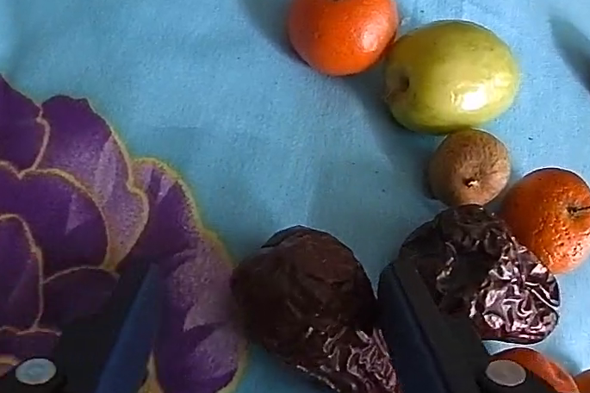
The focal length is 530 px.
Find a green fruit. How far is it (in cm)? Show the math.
Position in the image: (449, 74)
Endpoints: (436, 22), (463, 128)
Size in the image = √((463 - 436)² + (128 - 22)²) = 109 px
True size ≈ 3.4 cm
Distance from the camera = focal length × true size / size in the image = 530 × 3.4 / 109 = 16.5 cm
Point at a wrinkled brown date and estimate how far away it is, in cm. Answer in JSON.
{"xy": [305, 296], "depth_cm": 10.8}
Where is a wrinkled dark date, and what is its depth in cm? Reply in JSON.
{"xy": [468, 257], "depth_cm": 12.7}
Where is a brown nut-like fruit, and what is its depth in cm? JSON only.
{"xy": [468, 168], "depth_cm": 15.2}
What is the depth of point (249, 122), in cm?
15.5
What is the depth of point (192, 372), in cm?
11.8
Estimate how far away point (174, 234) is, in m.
0.13
